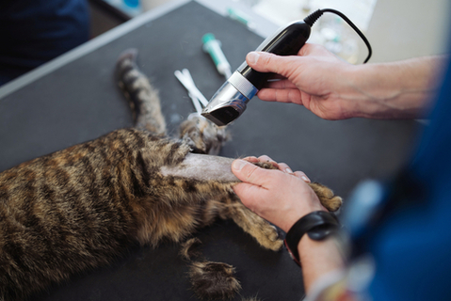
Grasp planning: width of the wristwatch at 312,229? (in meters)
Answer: approx. 0.028 meters
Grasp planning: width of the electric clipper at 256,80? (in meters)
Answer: approx. 0.039 meters
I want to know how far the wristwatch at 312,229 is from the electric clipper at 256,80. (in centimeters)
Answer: approx. 20.4 centimeters
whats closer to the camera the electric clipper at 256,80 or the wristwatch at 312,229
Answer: the wristwatch
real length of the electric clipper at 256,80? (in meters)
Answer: approx. 0.217 meters
